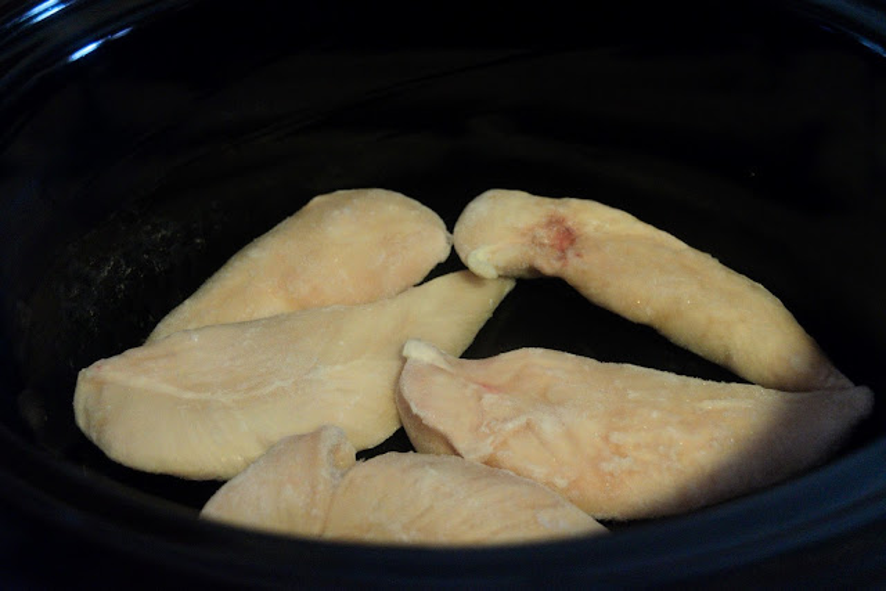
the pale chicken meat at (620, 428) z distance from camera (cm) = 54.7
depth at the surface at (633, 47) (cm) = 69.4
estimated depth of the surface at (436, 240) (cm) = 65.8
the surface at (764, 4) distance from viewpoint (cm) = 66.1
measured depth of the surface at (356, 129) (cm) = 72.1
